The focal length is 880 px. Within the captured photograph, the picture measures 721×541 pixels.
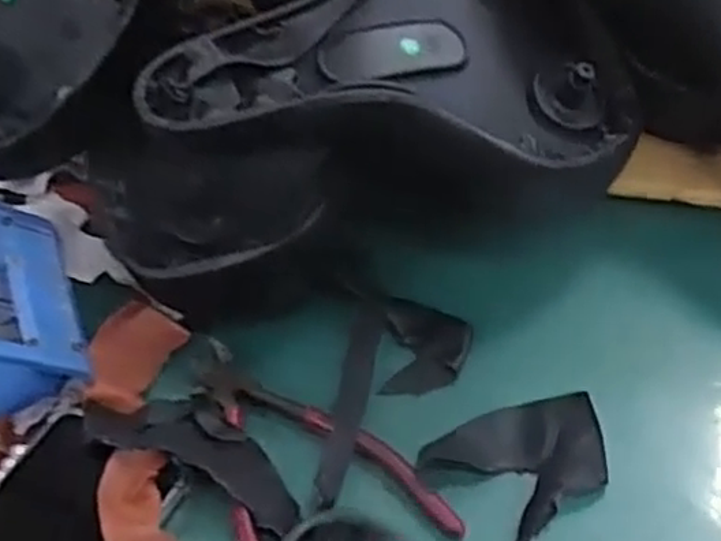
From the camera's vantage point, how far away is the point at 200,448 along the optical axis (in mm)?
434

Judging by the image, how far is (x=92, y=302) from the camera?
532mm

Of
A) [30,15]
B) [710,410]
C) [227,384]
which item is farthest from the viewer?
[30,15]

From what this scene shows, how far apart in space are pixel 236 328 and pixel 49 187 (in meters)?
0.179

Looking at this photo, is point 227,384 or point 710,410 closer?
point 710,410

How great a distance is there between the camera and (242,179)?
0.467 metres

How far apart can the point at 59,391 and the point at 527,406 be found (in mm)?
241

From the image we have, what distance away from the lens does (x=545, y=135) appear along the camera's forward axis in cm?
44.8

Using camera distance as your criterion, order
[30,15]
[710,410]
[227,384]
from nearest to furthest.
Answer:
[710,410]
[227,384]
[30,15]

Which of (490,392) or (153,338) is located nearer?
(490,392)

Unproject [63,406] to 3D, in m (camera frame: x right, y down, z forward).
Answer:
(-0.152, 0.073, 0.479)

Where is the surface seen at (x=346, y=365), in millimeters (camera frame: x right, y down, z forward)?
(-7, 50, 462)

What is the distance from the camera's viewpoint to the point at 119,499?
1.371 ft

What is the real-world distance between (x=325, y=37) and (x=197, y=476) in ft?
0.732

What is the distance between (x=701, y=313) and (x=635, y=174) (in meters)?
0.095

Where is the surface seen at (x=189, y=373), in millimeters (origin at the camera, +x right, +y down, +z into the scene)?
(-90, 57, 487)

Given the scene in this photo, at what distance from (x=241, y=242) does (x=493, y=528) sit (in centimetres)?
20.1

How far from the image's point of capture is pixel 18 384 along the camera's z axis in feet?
1.516

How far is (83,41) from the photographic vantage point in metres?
0.515

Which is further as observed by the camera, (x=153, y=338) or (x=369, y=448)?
(x=153, y=338)

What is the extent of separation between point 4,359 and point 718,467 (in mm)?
346

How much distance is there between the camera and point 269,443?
17.23 inches

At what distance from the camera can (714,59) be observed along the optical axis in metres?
0.441
